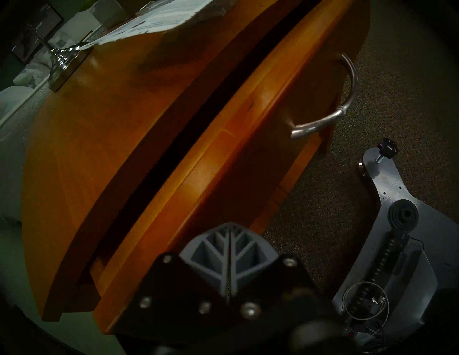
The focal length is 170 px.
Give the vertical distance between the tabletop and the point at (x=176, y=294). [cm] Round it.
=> 0
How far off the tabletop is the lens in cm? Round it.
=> 5
